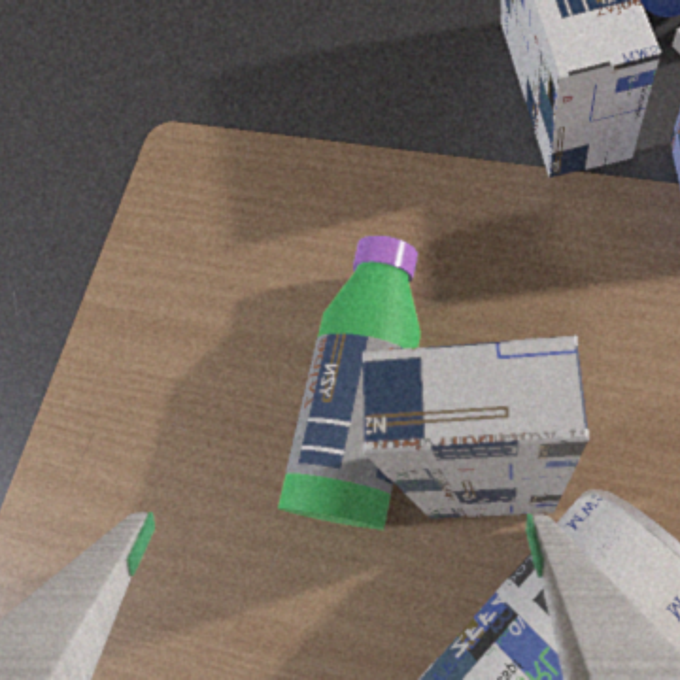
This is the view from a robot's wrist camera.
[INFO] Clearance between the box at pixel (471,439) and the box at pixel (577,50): 5.8 inches
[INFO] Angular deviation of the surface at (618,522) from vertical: 60°
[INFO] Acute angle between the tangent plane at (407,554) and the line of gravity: 90°
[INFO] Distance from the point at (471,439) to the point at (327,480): 5.3 inches
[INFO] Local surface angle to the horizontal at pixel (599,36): 0°
